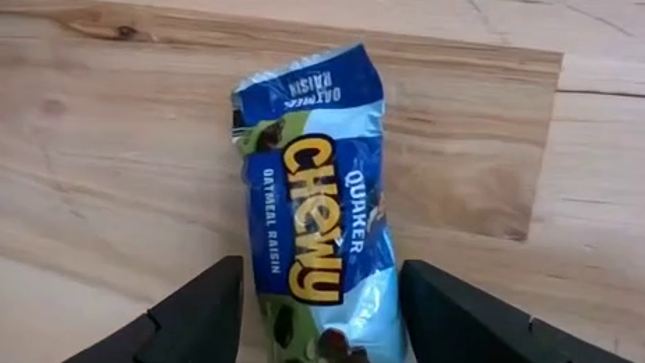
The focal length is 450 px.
[INFO] camera proximity pixel (166, 159) vs the blue Granola Bar near (321, 249): The blue Granola Bar near (321, 249).
[INFO] pixel (166, 159) distance from pixel (112, 6): 45 millimeters.
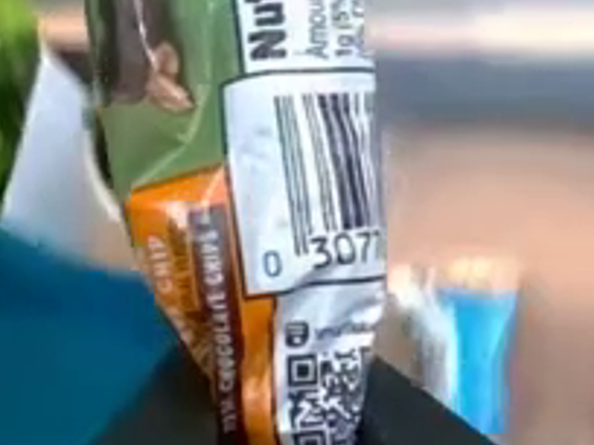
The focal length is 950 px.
[INFO] camera proximity the green-and-orange granola bar near (216, 97) vs pixel (65, 132): The green-and-orange granola bar near (216, 97).
[INFO] pixel (522, 222) distance from the green-and-orange granola bar near (216, 97): 248 millimeters.
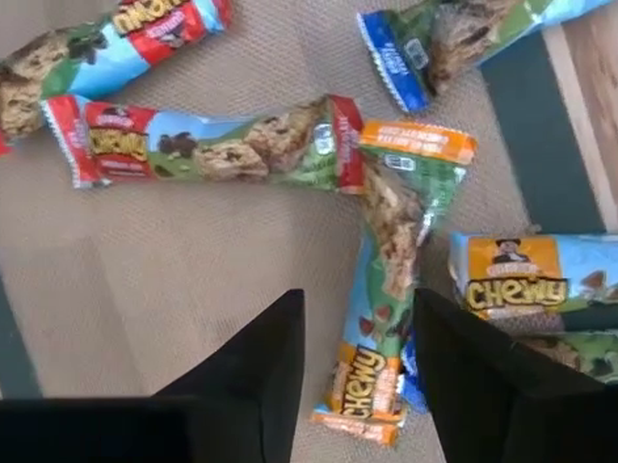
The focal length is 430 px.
[INFO] camera proximity pixel (152, 371) vs pixel (204, 163): Pixel (204, 163).
[INFO] pixel (585, 17) distance from the orange-ended bar near (379, 278): 129 millimeters.
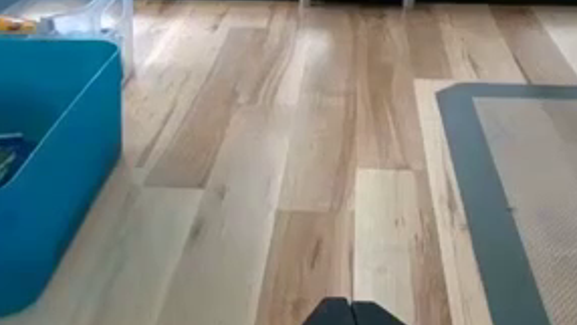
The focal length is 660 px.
[INFO] camera proximity pixel (168, 281) vs pixel (333, 208): Pixel (168, 281).
[INFO] pixel (370, 3) distance from pixel (406, 295): 476 millimeters.
